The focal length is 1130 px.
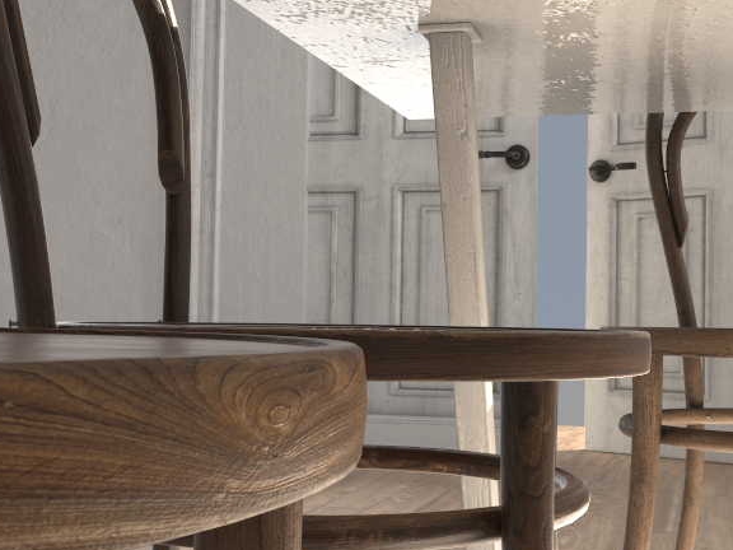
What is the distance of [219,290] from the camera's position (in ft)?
12.9

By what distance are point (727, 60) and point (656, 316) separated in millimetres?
2667

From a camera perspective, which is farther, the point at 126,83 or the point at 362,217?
the point at 126,83

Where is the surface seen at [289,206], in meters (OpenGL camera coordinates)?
(-0.26, 0.23, -3.86)

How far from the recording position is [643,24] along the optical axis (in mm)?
1098

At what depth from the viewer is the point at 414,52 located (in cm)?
124

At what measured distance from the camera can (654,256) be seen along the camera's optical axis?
150 inches

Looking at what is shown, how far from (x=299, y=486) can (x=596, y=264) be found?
12.5 ft

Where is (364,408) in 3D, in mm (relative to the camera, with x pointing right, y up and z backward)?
(0, -33, -277)

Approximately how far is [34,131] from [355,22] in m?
0.45

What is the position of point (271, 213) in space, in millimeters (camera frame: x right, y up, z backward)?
(-322, 211, -3876)

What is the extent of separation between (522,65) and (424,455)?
51 cm

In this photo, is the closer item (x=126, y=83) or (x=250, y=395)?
(x=250, y=395)

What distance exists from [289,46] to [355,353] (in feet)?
12.2

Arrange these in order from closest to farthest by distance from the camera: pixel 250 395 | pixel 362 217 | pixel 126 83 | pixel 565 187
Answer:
pixel 250 395, pixel 362 217, pixel 126 83, pixel 565 187

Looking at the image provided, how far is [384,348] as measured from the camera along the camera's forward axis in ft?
2.09

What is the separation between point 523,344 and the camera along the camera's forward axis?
660 millimetres

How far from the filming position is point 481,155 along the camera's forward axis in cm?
361

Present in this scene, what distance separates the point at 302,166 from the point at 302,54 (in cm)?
38

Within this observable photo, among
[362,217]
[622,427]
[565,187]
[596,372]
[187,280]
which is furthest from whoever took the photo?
[565,187]

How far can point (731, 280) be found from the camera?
11.9 ft

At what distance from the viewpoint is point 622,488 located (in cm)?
306
